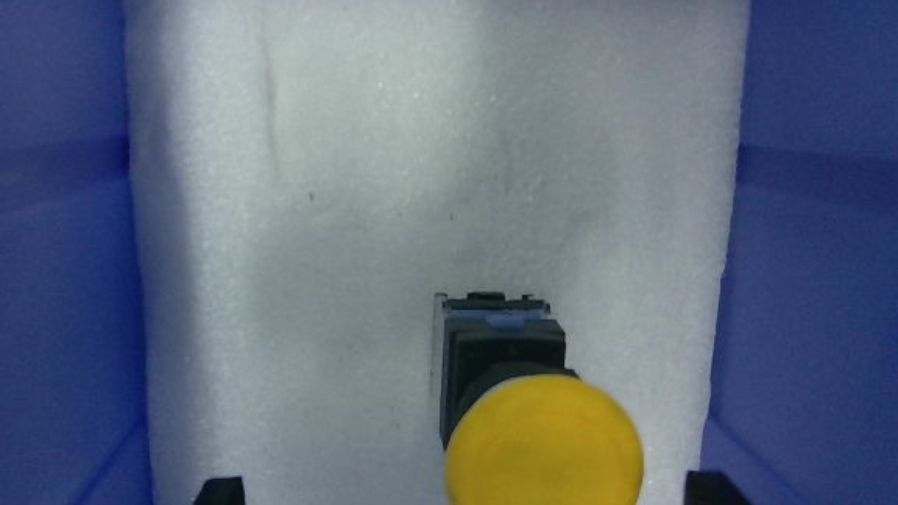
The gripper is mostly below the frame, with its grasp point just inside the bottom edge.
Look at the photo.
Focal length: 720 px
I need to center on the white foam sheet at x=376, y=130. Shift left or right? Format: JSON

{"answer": "left"}

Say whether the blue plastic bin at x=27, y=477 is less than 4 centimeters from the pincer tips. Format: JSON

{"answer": false}

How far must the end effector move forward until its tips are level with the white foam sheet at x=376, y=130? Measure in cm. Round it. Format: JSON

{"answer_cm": 5}

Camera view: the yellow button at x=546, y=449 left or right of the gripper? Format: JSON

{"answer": "right"}

